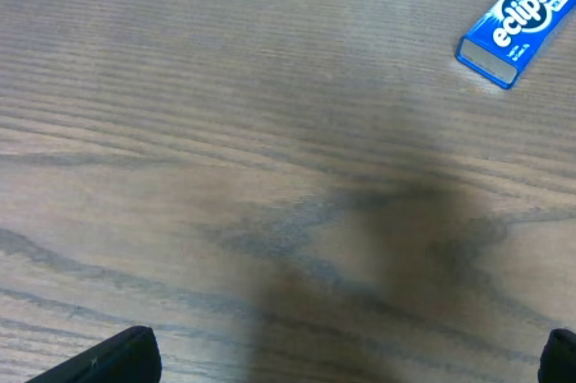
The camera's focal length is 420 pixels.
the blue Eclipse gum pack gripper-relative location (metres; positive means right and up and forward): [0.083, 0.050, 0.170]
